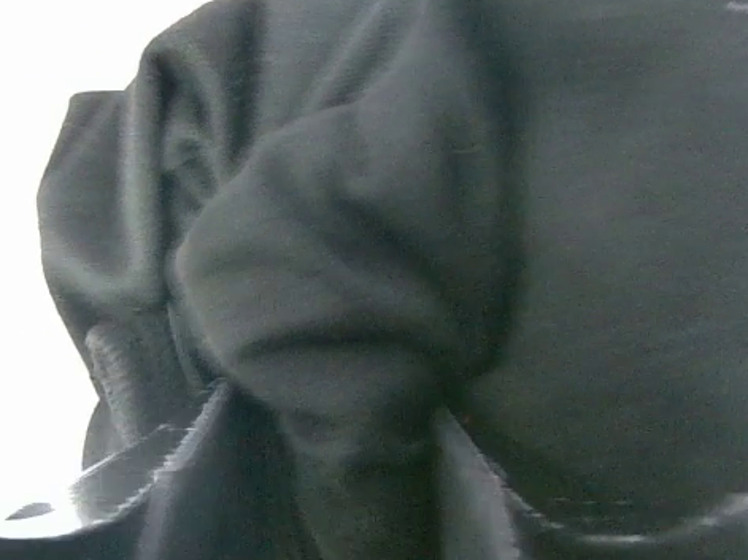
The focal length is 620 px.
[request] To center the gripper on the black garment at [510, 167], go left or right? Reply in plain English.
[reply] Relative to my fingers, the black garment is on my right.
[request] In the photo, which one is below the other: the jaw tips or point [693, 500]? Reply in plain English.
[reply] In the photo, point [693, 500] is below the jaw tips.
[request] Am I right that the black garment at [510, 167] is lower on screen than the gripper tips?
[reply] No.
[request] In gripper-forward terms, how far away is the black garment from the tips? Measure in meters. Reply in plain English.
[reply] The black garment lies ahead of the gripper tips, along the gripper axis, by 0.010 m.
